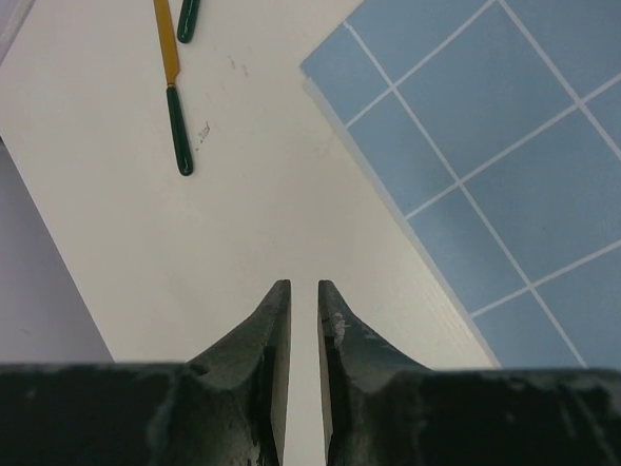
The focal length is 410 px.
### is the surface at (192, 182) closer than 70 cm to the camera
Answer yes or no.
yes

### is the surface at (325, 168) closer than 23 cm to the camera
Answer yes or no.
no

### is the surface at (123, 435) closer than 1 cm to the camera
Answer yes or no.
no

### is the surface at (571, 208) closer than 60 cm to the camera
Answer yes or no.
yes

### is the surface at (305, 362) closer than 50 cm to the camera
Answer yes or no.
yes

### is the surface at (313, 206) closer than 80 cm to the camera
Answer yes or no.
yes

